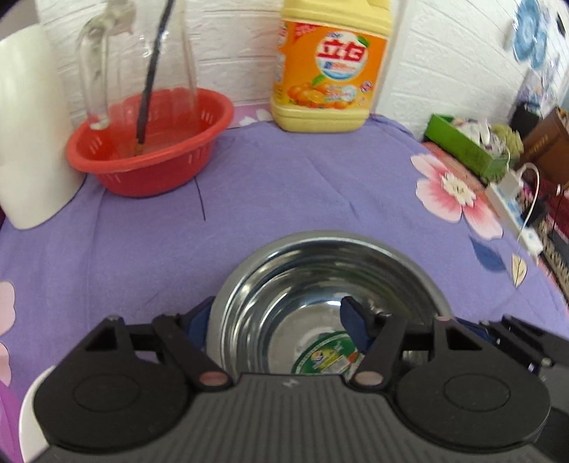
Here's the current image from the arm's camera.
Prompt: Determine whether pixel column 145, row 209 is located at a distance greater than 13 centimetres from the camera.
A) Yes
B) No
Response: A

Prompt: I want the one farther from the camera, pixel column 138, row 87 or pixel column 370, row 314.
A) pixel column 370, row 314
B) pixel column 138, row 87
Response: B

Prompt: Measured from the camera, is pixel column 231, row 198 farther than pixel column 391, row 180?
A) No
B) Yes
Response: A

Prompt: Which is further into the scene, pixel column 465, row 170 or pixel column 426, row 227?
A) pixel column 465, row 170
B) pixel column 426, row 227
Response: A

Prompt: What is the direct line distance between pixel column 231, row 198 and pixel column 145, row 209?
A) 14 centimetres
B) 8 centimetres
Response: B

